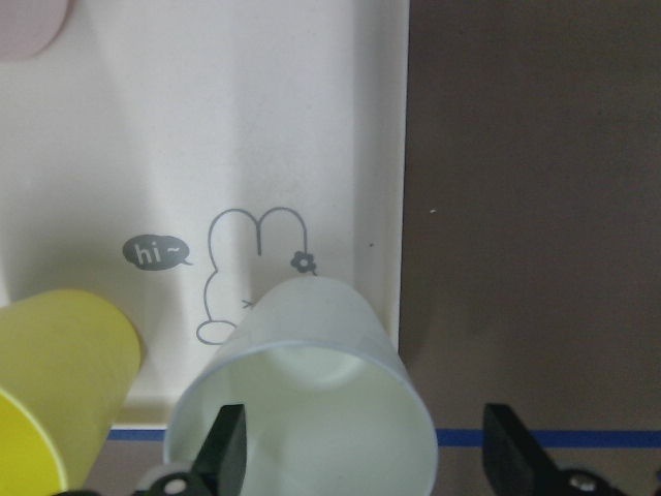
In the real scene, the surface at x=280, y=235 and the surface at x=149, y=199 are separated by 0.056m, point to point.
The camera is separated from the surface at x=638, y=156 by 0.192m.
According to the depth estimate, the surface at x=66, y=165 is 0.195m from the camera.
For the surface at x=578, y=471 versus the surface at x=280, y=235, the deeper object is the surface at x=280, y=235.
